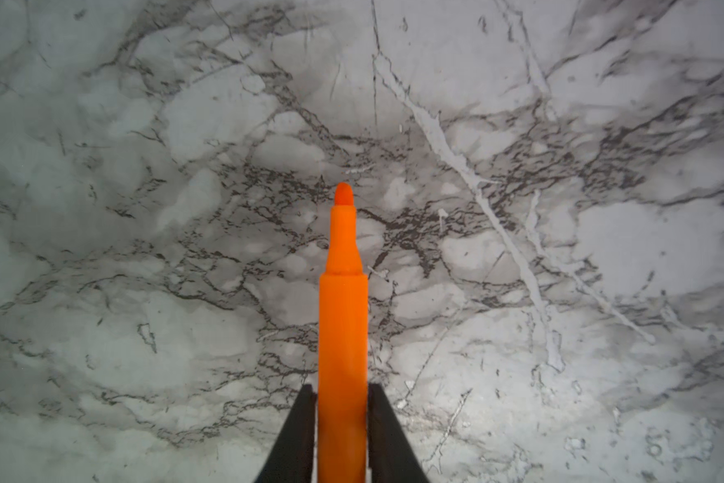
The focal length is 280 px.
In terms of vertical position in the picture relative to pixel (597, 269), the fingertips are further down.
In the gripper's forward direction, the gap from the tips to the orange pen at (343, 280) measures 0.6 centimeters.
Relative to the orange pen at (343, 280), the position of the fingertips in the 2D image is lower.
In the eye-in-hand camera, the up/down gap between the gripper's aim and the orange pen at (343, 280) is 4.0 centimeters up.
